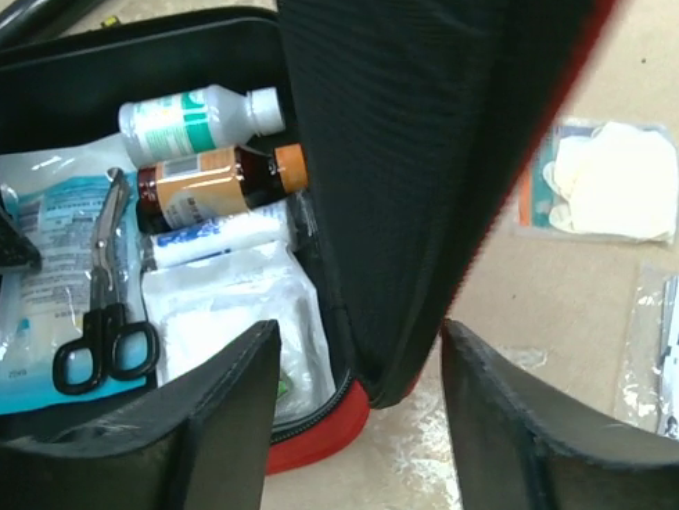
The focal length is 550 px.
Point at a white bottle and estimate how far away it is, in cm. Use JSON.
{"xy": [205, 119], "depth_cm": 33.6}
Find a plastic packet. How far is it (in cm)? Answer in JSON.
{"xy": [205, 301], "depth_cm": 30.7}
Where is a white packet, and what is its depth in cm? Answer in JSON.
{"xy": [54, 189], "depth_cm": 35.2}
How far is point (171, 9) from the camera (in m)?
0.453
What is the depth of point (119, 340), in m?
0.306
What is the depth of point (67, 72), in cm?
34.5
